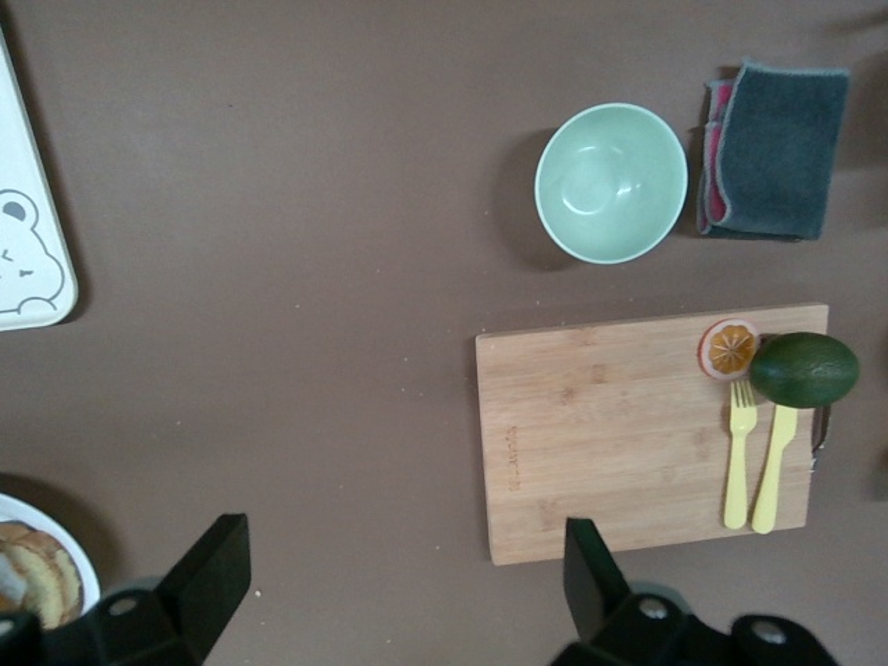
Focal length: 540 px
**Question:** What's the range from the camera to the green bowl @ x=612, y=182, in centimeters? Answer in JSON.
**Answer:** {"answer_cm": 44.9}

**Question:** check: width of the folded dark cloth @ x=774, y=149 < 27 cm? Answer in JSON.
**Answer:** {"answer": true}

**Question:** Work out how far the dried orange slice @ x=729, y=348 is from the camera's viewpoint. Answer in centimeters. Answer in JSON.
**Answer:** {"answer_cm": 48.9}

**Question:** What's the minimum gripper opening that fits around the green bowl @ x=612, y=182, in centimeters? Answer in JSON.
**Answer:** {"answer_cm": 11.7}

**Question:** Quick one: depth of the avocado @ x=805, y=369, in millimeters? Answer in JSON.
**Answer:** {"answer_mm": 442}

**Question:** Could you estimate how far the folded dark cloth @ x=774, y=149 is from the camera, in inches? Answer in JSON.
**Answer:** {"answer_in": 17.6}

